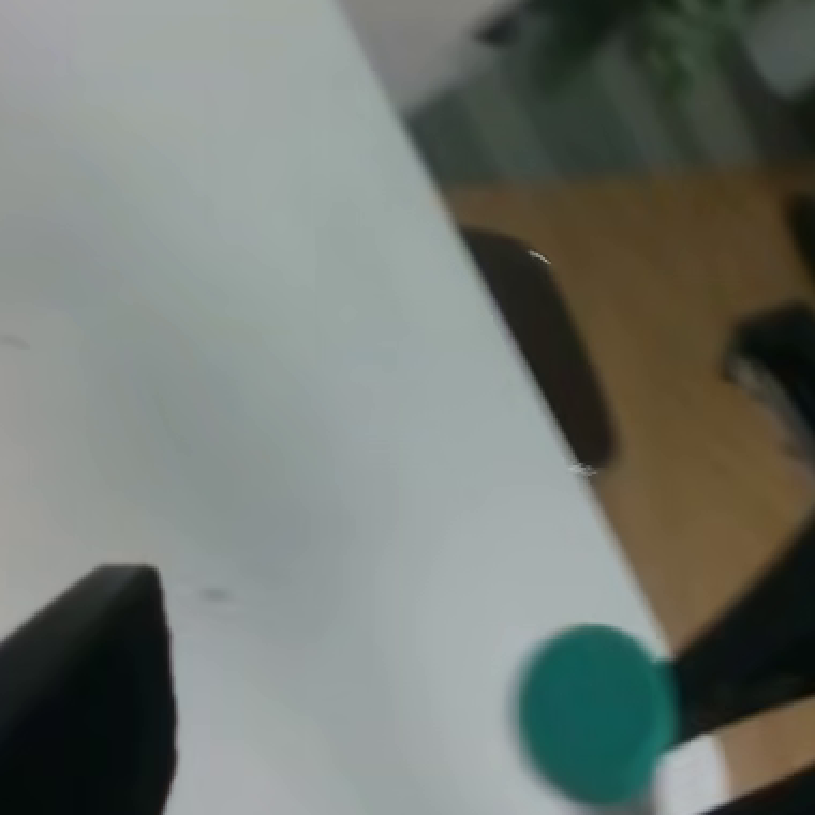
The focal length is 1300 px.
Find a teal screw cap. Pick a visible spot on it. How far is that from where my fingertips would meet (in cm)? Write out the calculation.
Where the fingertips would meet: pixel (565, 652), depth ~ 12.4 cm
Teal screw cap: pixel (597, 700), depth ~ 19.3 cm
Ahead = object depth - fingertip depth = 19.3 - 12.4 = 6.9 cm
Right of the fingertips ~ 0.7 cm
Down from the fingertips ~ 2.4 cm
Straight-line distance = sqrt(ahead**2 + right**2 + down**2) = sqrt(6.9**2 + 0.7**2 + 2.4**2) = 7.3 cm
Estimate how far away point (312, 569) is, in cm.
48.6
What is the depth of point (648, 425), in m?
2.556
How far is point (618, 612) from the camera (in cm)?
63.4
